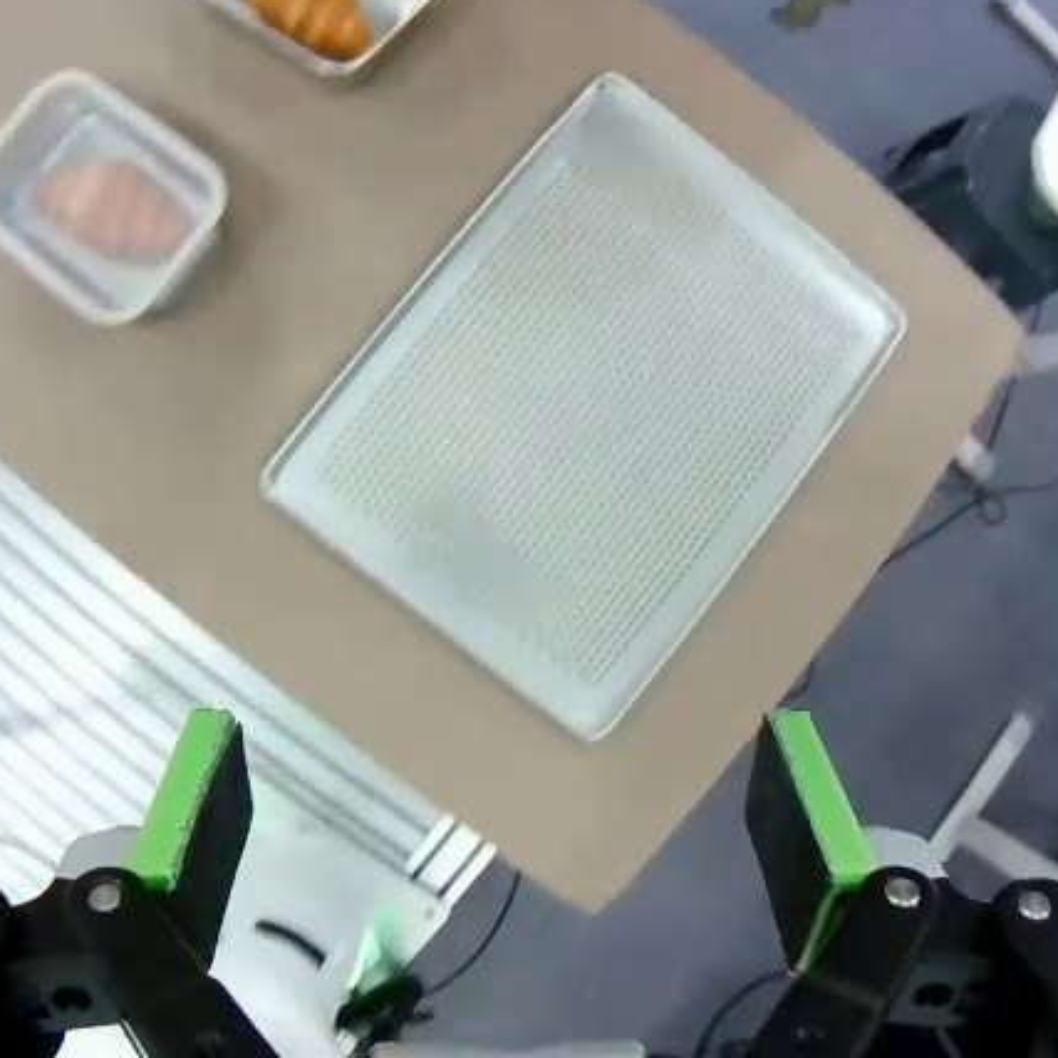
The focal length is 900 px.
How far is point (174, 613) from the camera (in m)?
0.759
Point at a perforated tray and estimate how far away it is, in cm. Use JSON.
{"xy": [605, 387], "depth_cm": 63.8}
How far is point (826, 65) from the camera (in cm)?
158.1
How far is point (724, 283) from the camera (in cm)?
64.5
